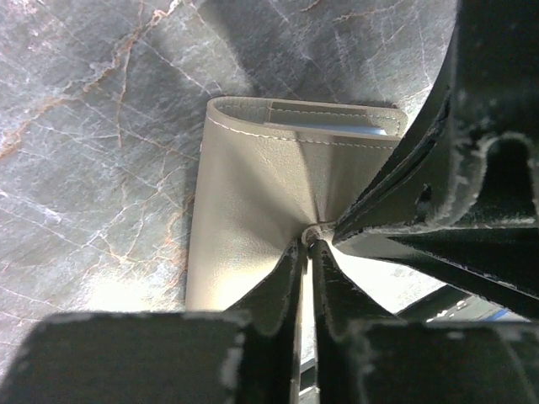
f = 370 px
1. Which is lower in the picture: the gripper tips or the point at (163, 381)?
the point at (163, 381)
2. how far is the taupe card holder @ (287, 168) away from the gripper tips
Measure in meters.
0.040 m
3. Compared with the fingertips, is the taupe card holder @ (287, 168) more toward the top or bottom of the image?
top
